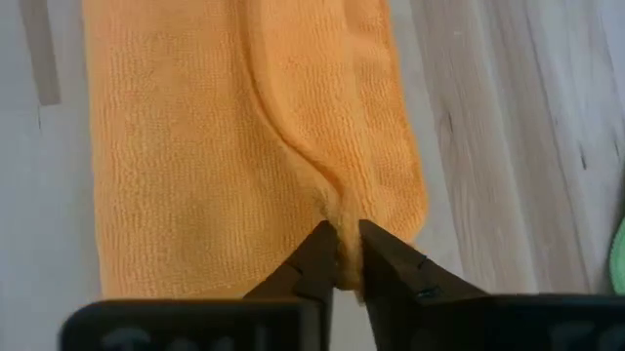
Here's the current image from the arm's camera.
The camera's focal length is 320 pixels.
Estimate the straight-line distance from the gripper tips to the orange towel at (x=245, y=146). I need it in centimetres. Round it. 6
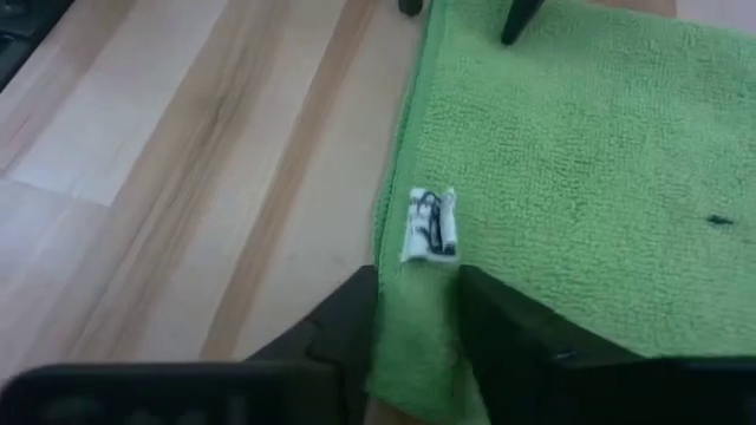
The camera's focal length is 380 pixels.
Estimate the straight-line distance from the gripper tips to the small white care label. I need it in centimetres. Round it. 2
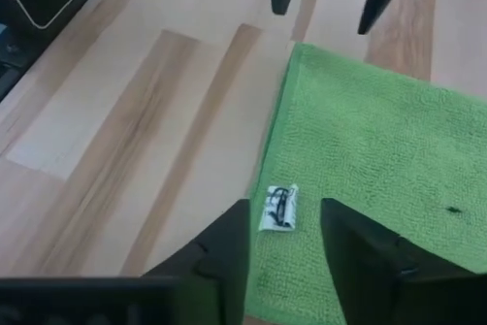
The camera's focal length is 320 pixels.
Estimate the straight-line distance from the gripper tips to the white label at (x=279, y=210). I need it in centimetres. Round it. 5
